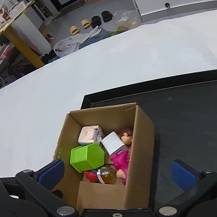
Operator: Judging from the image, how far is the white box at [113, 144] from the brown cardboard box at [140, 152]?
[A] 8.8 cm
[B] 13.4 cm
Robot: A
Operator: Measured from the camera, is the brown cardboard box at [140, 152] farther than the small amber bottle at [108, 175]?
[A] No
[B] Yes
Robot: A
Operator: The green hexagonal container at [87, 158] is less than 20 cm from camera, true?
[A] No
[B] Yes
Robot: A
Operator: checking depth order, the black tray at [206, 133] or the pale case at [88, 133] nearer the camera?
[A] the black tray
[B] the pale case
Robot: A
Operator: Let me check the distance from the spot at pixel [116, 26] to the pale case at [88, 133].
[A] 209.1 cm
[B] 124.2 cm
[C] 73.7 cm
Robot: B
